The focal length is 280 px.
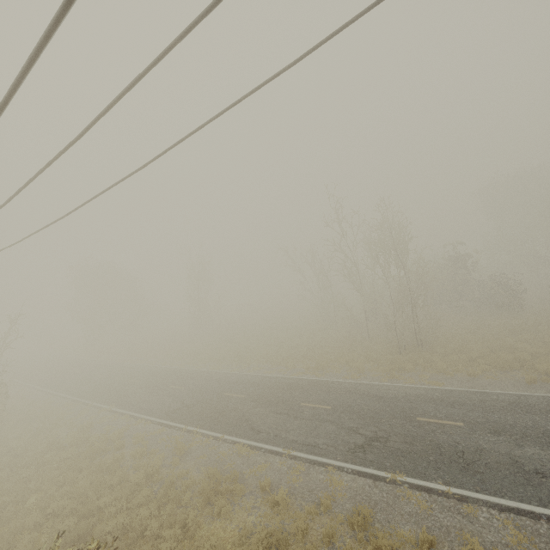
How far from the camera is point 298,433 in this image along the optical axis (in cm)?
1291

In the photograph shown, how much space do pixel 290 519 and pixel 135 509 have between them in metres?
5.70

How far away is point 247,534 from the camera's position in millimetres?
8594

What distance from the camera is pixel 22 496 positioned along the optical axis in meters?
12.1

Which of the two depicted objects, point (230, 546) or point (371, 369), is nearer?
point (230, 546)

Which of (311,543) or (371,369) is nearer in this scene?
(311,543)

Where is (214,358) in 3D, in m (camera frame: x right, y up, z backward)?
(-5.99, -8.29, -27.20)

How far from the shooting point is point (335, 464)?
1069 centimetres

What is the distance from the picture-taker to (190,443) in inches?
544

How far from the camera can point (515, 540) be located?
7082mm

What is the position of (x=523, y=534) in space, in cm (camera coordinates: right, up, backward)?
(659, -688, -728)

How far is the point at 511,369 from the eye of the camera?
52.7 ft

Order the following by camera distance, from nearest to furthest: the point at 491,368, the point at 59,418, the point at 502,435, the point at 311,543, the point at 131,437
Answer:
the point at 311,543 → the point at 502,435 → the point at 131,437 → the point at 491,368 → the point at 59,418

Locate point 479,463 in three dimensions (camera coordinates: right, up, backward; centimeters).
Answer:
(706, -653, -952)

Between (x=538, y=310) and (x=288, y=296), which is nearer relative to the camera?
(x=538, y=310)

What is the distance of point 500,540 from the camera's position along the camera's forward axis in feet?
23.8

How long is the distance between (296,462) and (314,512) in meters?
2.28

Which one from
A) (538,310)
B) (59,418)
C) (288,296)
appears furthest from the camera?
(288,296)

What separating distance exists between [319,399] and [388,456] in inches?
218

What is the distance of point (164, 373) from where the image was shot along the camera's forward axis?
83.1ft
